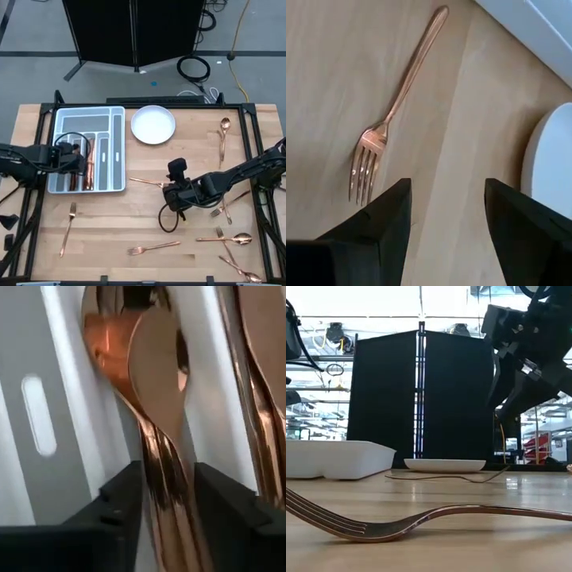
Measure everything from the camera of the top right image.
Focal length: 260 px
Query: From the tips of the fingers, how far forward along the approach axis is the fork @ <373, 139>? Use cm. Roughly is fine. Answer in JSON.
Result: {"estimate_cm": 8}
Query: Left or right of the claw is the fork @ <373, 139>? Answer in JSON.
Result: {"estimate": "left"}
